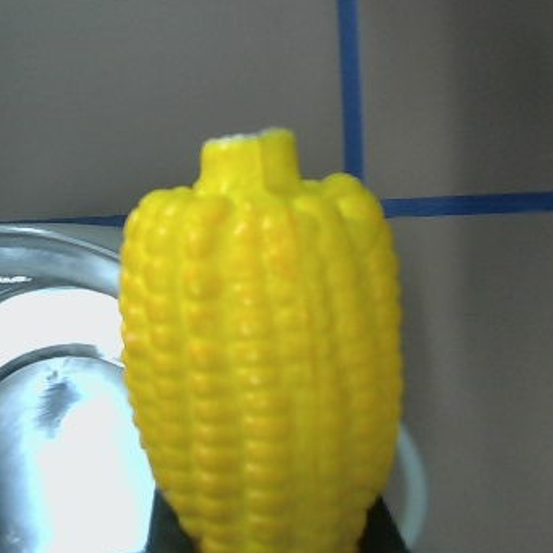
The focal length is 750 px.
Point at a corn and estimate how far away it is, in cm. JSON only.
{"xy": [261, 291], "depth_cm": 11.1}
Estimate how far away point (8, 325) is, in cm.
35.3
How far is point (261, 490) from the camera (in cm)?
11.6
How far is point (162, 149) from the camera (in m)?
0.403
